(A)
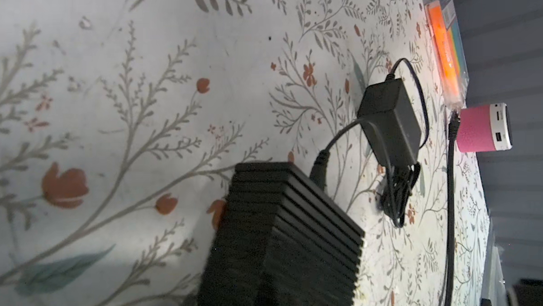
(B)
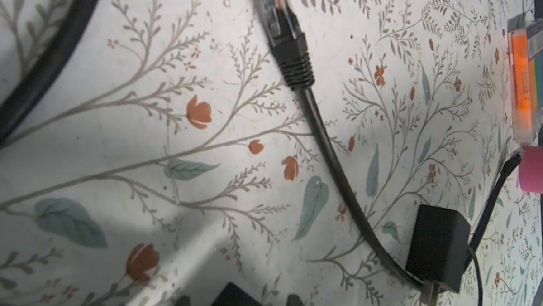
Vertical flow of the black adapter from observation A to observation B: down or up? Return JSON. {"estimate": "down"}
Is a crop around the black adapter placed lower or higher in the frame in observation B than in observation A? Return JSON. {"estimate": "lower"}
